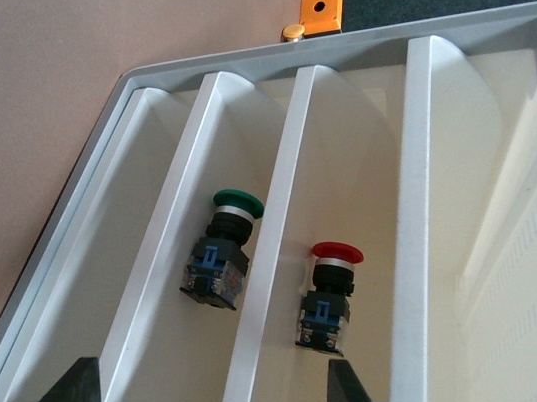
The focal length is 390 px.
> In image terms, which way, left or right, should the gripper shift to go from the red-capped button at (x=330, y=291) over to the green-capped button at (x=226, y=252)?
left
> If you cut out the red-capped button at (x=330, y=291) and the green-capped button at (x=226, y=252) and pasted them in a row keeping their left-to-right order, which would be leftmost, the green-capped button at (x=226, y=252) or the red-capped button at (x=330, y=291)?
the green-capped button
